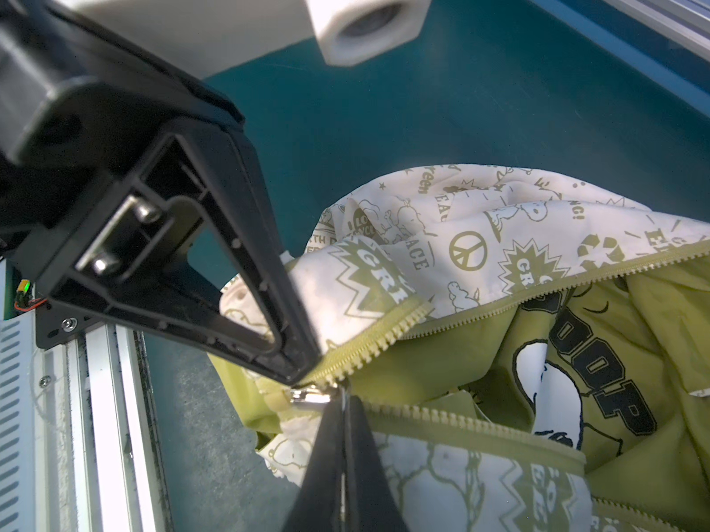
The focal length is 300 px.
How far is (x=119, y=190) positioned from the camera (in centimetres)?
7.3

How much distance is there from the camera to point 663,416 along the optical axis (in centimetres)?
26.7

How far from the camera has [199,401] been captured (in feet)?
0.91

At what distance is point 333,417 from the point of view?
86mm

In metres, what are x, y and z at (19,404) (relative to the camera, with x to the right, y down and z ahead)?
(-0.321, 0.124, 0.273)

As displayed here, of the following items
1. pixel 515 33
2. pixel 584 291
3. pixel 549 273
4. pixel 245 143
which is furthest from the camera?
pixel 515 33

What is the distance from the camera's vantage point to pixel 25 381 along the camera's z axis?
0.921 ft

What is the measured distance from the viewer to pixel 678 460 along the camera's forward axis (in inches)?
9.65

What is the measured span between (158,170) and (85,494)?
12.64 inches

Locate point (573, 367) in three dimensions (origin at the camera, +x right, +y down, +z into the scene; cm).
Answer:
(19.1, 8.3, 28.2)

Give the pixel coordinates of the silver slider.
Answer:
(309, 396)

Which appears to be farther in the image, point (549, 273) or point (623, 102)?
point (623, 102)

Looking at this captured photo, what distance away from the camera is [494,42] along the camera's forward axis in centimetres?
45.9

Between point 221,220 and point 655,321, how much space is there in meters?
0.34

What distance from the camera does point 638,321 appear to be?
0.29m

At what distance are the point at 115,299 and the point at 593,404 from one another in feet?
1.13

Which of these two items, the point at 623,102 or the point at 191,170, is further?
the point at 623,102
